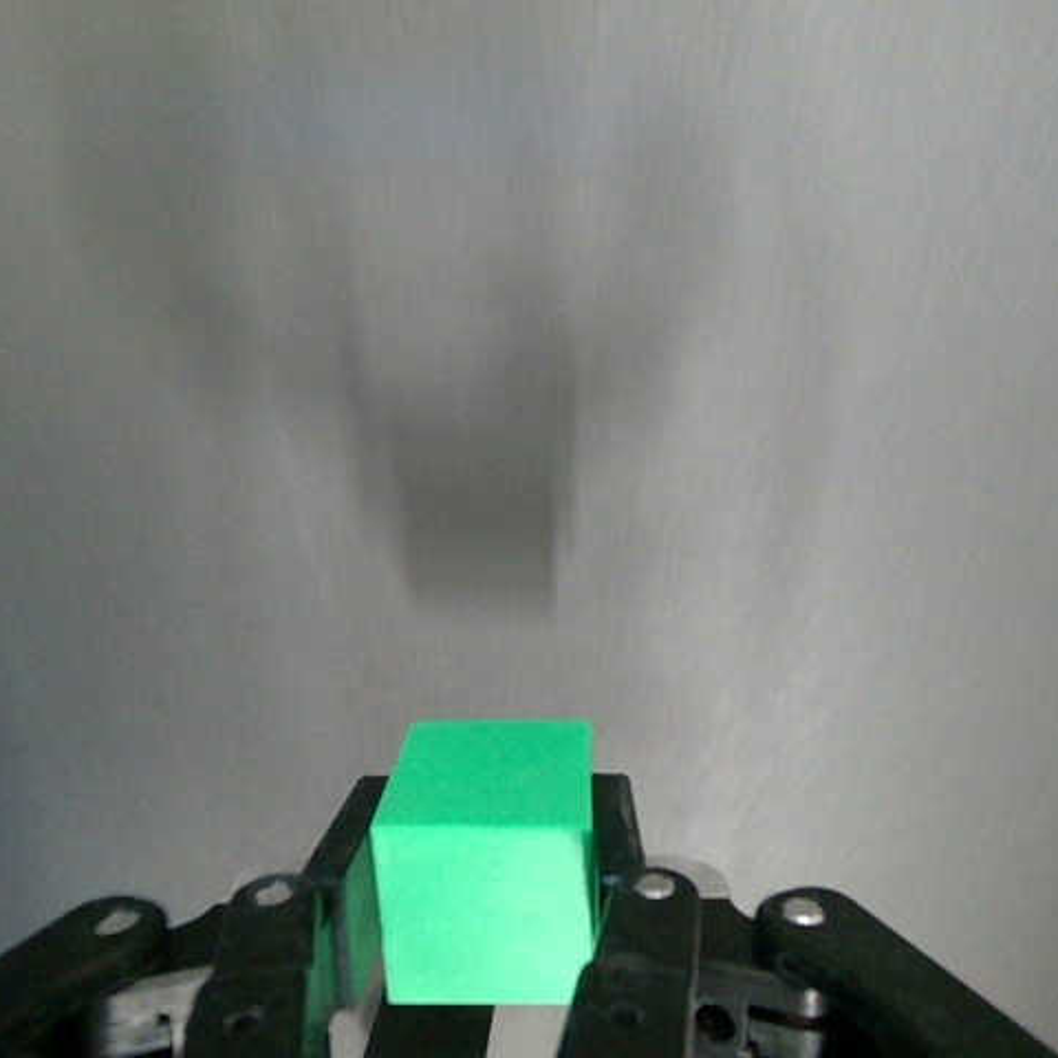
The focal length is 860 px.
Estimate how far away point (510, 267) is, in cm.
18.9
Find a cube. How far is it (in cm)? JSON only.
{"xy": [483, 821], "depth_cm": 12.7}
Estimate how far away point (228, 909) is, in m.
0.116
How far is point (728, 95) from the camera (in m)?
0.173
